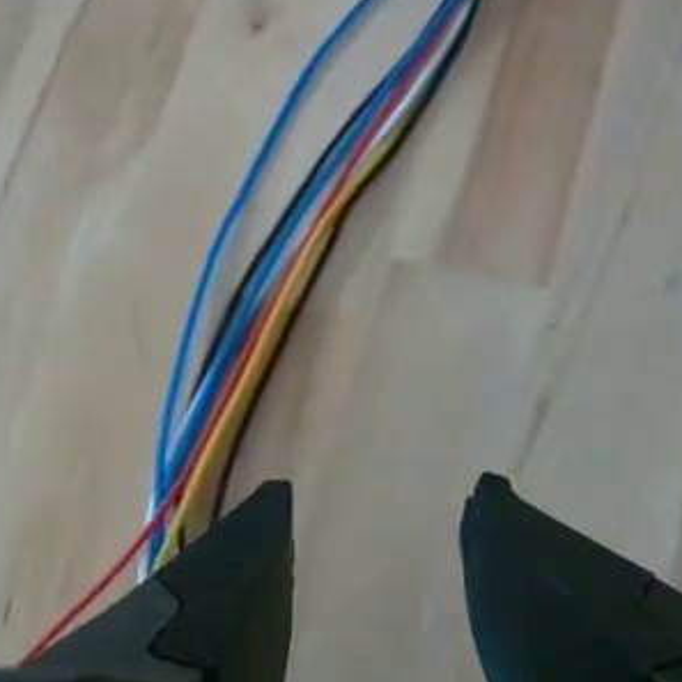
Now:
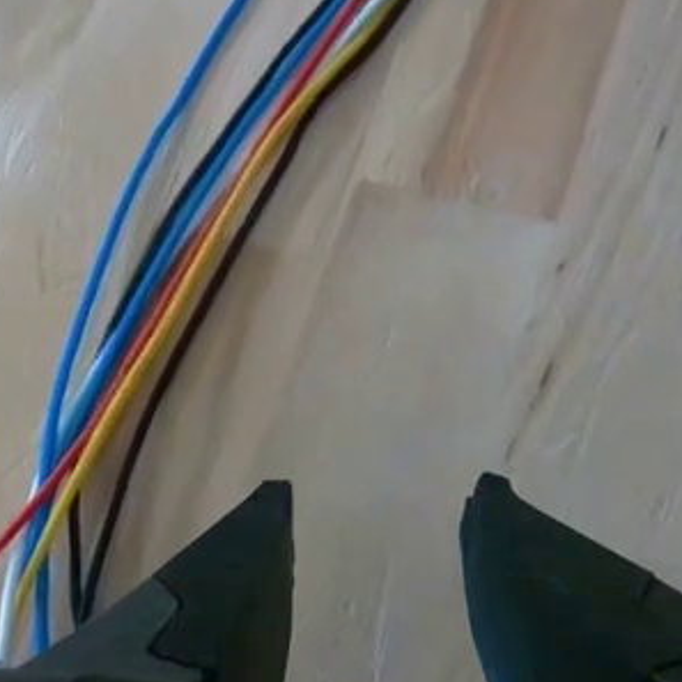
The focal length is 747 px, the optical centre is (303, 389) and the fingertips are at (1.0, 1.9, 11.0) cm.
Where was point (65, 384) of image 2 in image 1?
[168, 425]
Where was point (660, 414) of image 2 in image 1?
[627, 442]
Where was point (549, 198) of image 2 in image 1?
[542, 269]
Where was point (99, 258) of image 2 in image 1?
[187, 323]
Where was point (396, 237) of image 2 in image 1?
[424, 302]
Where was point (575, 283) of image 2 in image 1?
[562, 337]
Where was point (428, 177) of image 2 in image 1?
[446, 254]
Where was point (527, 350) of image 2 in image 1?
[526, 392]
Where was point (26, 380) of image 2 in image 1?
[134, 425]
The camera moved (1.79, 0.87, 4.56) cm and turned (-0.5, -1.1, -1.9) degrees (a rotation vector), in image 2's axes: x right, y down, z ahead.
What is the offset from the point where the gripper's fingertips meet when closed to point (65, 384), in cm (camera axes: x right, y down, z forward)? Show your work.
In image 1: (168, 425)
Lens distortion: small
Without the rotation = (168, 425) rotated by (0.5, 1.1, 1.9) degrees = (182, 414)
Shift in x = 182 - 65 = 117 px
Pixels from centre = 182 - 303 = -121 px
Depth = (focal length · move right - pixels from centre · move ahead) / shift = (747 · 1.79 - (-121) · 4.56) / 117 = (1337.13 - (-551.76)) / 117 = 1888.89 / 117 = 16.1 cm
Right of the camera = (x - centre x) · depth / focal length = (65 - 303) · 16.1 / 747 = -5.1 cm
Down from the camera = (y - centre y) · depth / focal length = (384 - 389) · 16.1 / 747 = -0.1 cm
From the fingertips = (right, down, depth) - fingertips = (-5.1, -0.1, 16.1) - (1.0, 1.9, 11.0) = (-6.1, -2.0, 5.1) cm
Between the fingers? no
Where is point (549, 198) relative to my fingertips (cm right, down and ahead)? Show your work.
In image 1: (542, 269)
Lens distortion: small
Without the rotation = (542, 269) rotated by (0.5, 1.1, 1.9) degrees = (562, 270)
Shift in y = 270 - 198 = 72 px
Pixels from centre = 270 - 389 = -119 px
Depth = (focal length · move down - pixels from centre · move ahead) / shift = (747 · 0.87 - (-119) · 4.56) / 72 = (649.89 - (-542.64)) / 72 = 1192.53 / 72 = 16.6 cm
Right of the camera = (x - centre x) · depth / focal length = (549 - 303) · 16.6 / 747 = 5.5 cm
Down from the camera = (y - centre y) · depth / focal length = (198 - 389) · 16.6 / 747 = -4.2 cm
From the fingertips = (right, down, depth) - fingertips = (5.5, -4.2, 16.6) - (1.0, 1.9, 11.0) = (4.5, -6.1, 5.6) cm
Between the fingers? no
